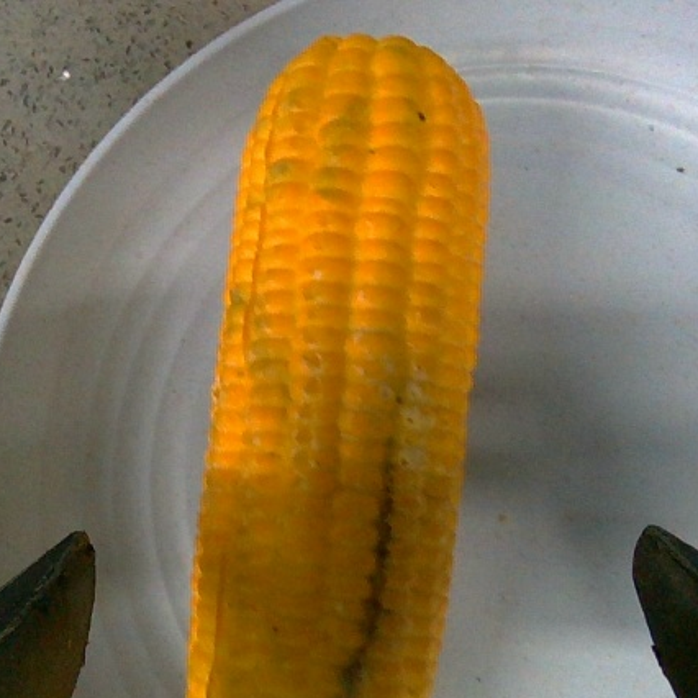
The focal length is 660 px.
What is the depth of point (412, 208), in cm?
10.8
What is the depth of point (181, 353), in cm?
15.3
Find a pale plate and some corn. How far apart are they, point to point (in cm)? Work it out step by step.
Pale plate: pixel (605, 330), depth ≈ 14.5 cm
Corn: pixel (349, 425), depth ≈ 10.1 cm
Gap in the image plane ≈ 6.3 cm
Depth gap = 14.5 - 10.1 = 4.4 cm
Distance = sqrt(gap in the image plane^2 + depth gap^2) = sqrt(6.3^2 + 4.4^2) = 7.7 cm
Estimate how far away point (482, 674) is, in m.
0.136
